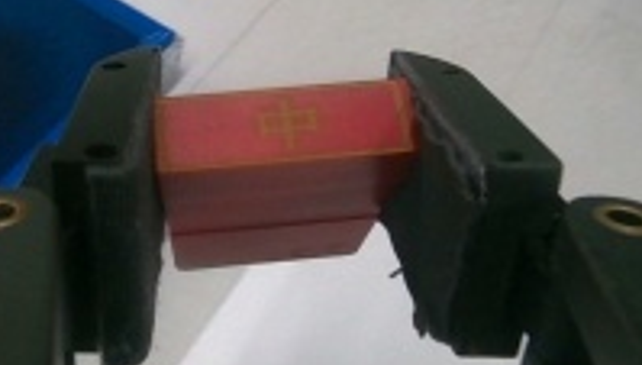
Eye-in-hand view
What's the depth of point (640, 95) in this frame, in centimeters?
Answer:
approx. 28.6 cm
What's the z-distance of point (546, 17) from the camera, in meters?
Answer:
approx. 0.296 m
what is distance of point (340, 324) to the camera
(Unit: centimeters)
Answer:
approx. 20.6 cm
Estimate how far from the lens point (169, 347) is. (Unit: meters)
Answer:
approx. 0.190 m
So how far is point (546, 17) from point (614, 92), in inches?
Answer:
approx. 1.6 in
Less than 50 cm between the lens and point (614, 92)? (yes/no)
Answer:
yes
